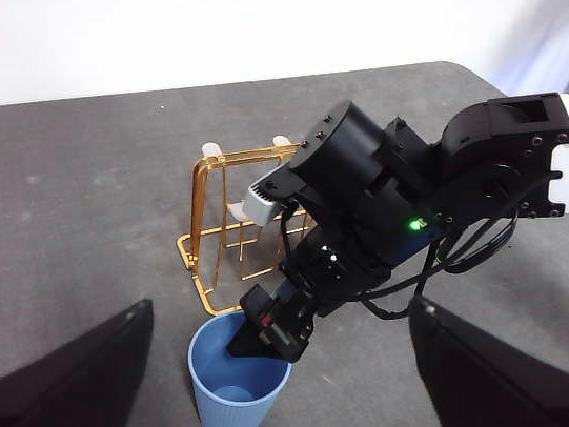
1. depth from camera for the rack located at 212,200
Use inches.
27 inches
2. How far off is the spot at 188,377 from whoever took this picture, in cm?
48 centimetres
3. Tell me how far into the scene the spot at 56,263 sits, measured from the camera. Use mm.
557 millimetres
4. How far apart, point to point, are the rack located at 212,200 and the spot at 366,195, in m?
0.40 metres
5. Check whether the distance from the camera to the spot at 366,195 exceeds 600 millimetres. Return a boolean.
false
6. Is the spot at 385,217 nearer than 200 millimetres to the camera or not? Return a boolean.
false
